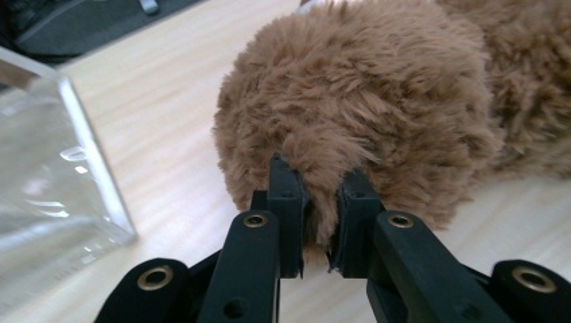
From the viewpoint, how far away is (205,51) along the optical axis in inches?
11.58

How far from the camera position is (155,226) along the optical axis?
0.208m

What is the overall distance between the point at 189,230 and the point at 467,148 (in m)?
0.175

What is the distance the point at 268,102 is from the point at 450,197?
0.074 meters

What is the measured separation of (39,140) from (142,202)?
0.422ft

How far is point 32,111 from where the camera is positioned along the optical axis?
279mm

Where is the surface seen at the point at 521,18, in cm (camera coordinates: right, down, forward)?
(10.0, -6.1, 12.3)

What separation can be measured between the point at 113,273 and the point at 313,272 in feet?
0.437

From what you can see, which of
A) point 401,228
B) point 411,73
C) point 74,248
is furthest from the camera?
point 74,248

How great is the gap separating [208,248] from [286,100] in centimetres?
13.8

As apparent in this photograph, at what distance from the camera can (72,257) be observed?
0.203 metres

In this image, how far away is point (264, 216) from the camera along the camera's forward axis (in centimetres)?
7.2

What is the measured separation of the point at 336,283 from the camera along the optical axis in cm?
17.8

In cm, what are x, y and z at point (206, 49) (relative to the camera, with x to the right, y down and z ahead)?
(-8.0, -11.5, 29.6)

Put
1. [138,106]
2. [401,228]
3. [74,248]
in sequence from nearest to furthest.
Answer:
[401,228] < [74,248] < [138,106]

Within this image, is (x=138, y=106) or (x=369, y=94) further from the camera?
(x=138, y=106)

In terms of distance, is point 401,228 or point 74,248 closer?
point 401,228

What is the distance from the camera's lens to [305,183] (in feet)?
0.285

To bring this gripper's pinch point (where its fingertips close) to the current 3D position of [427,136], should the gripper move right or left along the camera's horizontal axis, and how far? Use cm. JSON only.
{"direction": "right", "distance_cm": 3.6}

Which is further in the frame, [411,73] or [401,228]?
[411,73]

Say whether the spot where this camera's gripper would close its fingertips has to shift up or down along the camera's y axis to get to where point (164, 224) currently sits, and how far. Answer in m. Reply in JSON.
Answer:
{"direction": "down", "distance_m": 0.037}

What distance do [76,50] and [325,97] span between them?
1639mm

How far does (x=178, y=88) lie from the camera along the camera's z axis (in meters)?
0.273

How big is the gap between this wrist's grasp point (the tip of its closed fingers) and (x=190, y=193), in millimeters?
133

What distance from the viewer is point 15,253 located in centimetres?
20.9

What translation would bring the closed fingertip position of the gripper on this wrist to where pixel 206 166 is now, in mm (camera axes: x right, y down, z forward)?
(-71, -4, 114)

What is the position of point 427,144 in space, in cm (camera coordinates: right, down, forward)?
(4.6, -0.6, 9.5)
